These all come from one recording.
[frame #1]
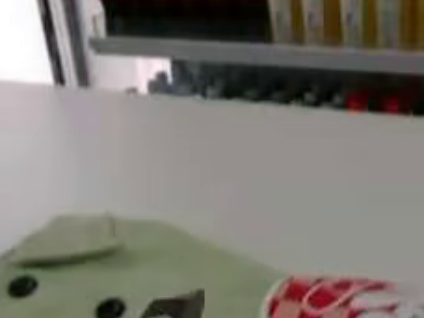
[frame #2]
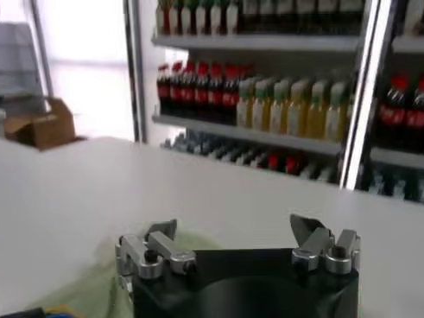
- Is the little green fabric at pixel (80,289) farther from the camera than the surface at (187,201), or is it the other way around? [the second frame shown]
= surface at (187,201)
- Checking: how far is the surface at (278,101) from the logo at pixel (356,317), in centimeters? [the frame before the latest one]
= 109.5
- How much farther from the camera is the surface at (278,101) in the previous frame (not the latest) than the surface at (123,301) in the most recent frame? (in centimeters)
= 109.7
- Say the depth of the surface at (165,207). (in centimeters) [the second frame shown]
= 42.5
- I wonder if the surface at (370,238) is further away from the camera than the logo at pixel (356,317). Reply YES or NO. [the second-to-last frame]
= YES
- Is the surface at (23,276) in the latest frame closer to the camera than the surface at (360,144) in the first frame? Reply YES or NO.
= YES
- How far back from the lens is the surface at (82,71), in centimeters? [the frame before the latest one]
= 239.0
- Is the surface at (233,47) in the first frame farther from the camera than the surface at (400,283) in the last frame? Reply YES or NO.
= YES
